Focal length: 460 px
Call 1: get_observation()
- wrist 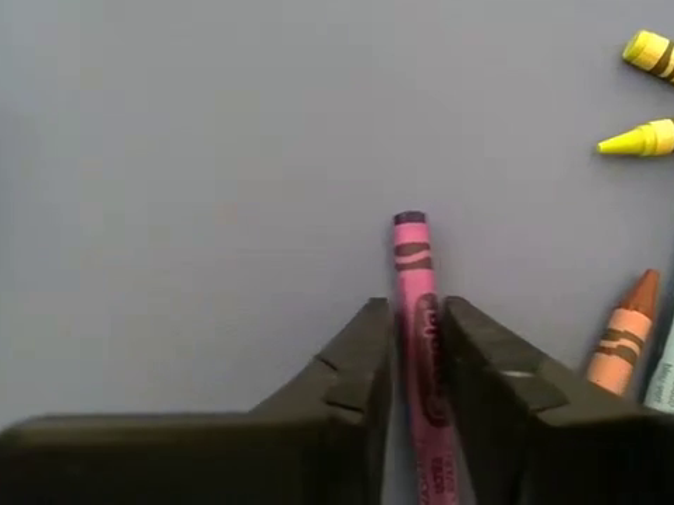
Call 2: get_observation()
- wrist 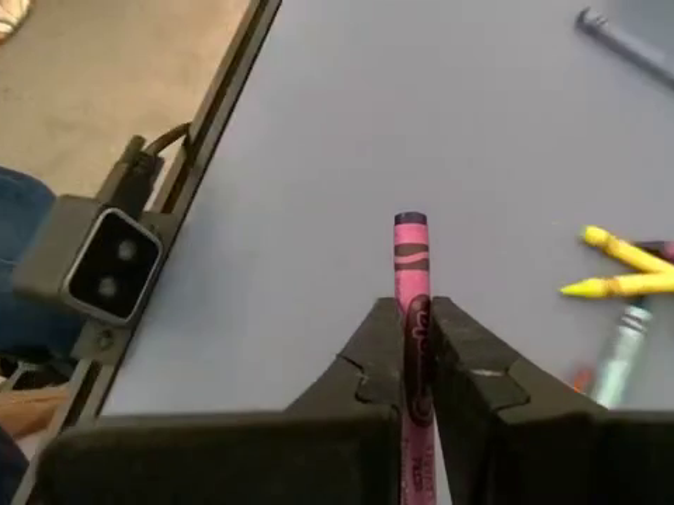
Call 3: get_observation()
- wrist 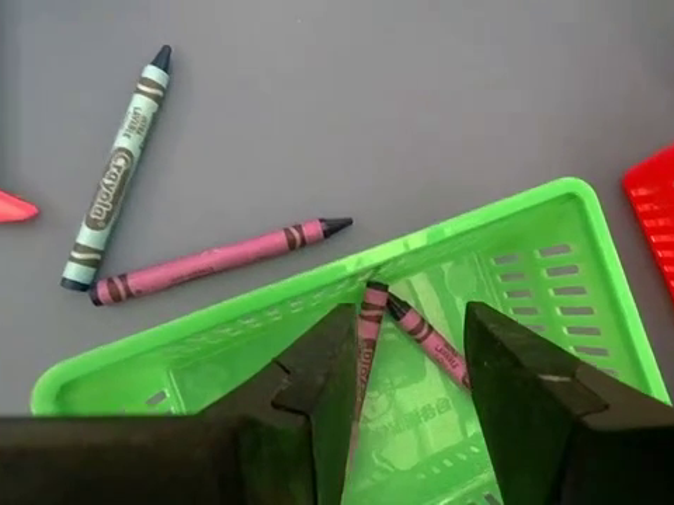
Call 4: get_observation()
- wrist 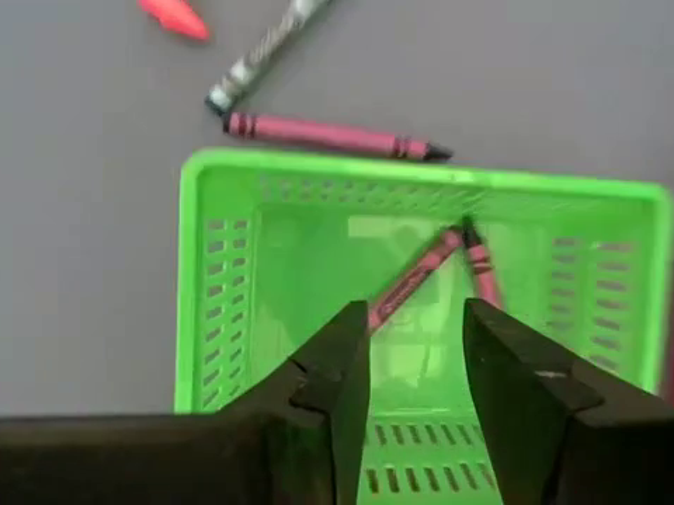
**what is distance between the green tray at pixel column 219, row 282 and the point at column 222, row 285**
0.4 centimeters

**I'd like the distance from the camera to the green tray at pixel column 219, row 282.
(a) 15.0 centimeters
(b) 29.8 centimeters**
(a) 15.0 centimeters

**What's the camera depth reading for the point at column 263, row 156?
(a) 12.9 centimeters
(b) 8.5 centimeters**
(a) 12.9 centimeters

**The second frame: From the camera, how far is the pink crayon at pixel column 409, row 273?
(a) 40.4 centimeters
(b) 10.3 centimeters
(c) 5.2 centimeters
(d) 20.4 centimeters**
(b) 10.3 centimeters

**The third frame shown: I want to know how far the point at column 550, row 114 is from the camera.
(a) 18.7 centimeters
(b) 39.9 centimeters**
(a) 18.7 centimeters

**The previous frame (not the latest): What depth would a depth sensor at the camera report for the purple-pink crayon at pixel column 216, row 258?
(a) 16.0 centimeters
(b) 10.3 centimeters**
(a) 16.0 centimeters

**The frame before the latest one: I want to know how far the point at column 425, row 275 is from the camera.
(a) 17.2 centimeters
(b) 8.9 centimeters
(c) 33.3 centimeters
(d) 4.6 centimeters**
(a) 17.2 centimeters

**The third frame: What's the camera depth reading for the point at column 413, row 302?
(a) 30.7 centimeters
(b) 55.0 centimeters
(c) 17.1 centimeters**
(c) 17.1 centimeters

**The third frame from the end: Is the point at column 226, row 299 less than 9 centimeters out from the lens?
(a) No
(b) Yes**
(a) No

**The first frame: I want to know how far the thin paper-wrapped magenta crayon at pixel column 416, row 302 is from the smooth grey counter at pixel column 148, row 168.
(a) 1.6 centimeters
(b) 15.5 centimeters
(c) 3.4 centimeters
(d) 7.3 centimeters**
(d) 7.3 centimeters

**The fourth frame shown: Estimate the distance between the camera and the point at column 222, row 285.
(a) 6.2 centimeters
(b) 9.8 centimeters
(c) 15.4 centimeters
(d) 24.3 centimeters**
(c) 15.4 centimeters

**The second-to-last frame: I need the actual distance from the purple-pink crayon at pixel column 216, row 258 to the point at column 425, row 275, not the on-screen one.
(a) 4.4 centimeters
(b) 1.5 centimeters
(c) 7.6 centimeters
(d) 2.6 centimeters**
(c) 7.6 centimeters

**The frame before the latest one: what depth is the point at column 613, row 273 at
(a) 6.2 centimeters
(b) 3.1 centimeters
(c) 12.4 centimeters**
(c) 12.4 centimeters

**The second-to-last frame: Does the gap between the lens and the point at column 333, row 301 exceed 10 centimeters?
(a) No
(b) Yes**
(b) Yes

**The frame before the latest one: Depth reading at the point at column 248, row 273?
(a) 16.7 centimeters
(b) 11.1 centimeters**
(a) 16.7 centimeters

